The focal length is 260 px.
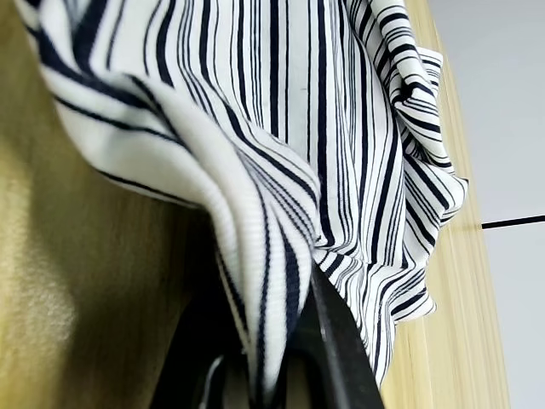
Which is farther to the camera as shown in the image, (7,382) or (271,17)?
(271,17)

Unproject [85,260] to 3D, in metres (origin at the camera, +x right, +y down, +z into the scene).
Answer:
(-0.050, 0.011, 0.069)

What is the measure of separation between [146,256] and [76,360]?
30 mm

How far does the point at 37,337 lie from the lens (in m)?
0.061

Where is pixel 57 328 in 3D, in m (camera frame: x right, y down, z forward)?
(-0.053, 0.027, 0.064)

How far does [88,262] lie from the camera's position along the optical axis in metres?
0.069

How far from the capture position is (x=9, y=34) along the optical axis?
0.065 m

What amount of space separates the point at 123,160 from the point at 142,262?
0.031 metres

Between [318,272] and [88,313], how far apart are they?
0.061 m

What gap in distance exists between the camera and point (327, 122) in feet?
0.365

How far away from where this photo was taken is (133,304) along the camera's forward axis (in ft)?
0.242

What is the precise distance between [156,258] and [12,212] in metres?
0.035

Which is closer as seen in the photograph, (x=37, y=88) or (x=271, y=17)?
(x=37, y=88)

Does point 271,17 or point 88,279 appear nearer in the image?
point 88,279

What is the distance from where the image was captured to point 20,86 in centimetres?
6.6

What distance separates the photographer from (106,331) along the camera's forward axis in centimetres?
7.0

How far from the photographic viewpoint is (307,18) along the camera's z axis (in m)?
0.118

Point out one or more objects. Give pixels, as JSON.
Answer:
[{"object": "white ribbed hem", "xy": [247, 246]}]
